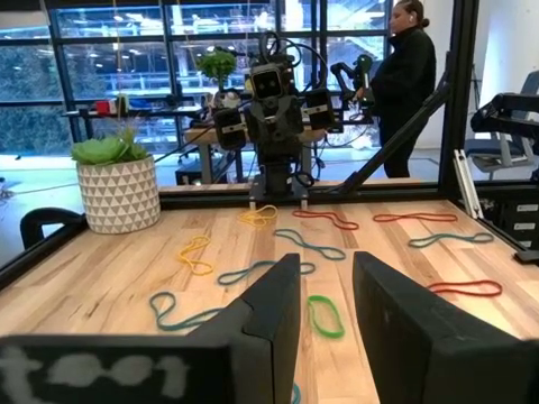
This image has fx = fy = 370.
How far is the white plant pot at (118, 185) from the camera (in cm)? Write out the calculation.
Physical size ~ 12.2 cm
Opposite edges: (116, 164), (123, 232)
Size in the image = sqrt((123 - 116)**2 + (232 - 164)**2) = 68 px
Depth = focal length * physical size / size in the image = 370 * 12.2 / 68 = 66.4 cm
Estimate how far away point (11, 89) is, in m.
3.79
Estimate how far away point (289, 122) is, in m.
0.56
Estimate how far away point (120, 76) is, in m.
3.82
